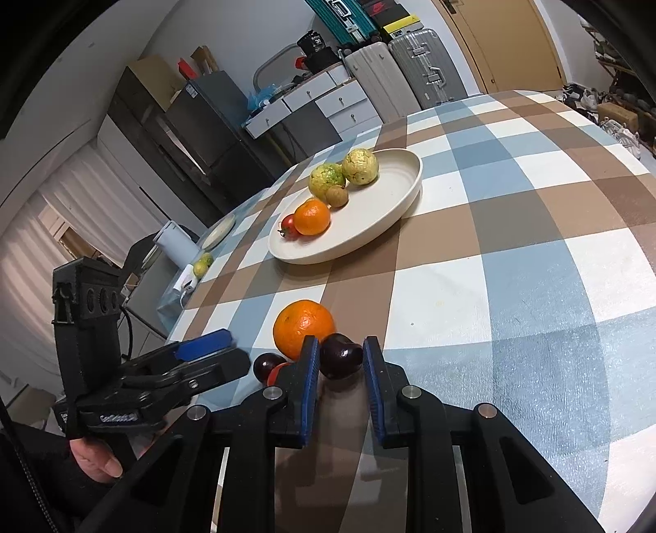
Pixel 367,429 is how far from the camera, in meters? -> 0.122 meters.
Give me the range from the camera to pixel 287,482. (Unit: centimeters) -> 11.9 centimeters.
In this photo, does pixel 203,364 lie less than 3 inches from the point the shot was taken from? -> No.
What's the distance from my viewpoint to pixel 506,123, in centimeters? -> 24.3 centimeters.
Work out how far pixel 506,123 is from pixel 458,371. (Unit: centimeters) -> 35.0 centimeters.
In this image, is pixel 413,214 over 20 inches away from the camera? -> No.
